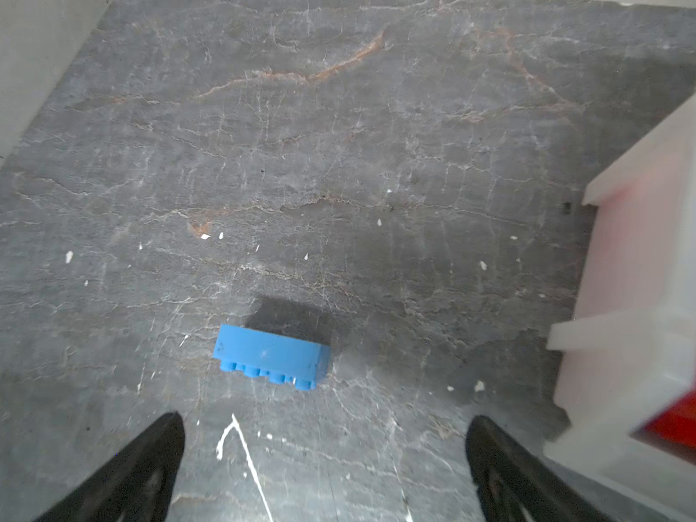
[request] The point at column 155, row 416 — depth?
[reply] 19.2 centimeters
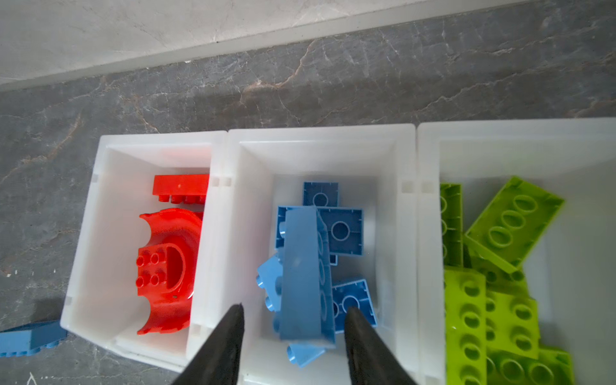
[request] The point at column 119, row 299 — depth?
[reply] 19.0 centimeters
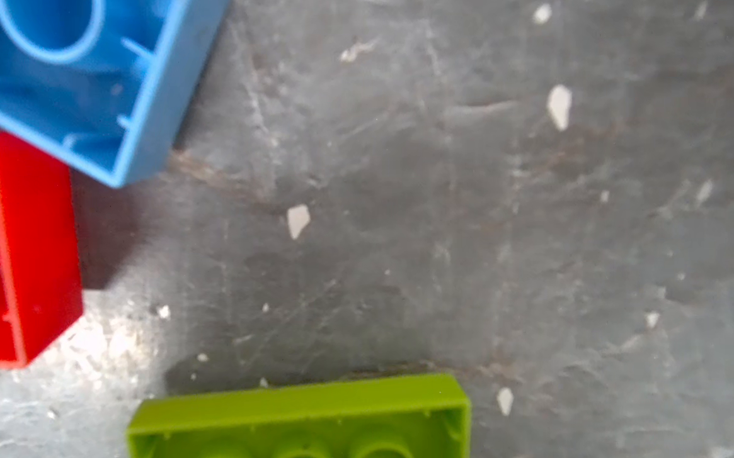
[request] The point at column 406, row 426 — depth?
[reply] 8.3 centimeters
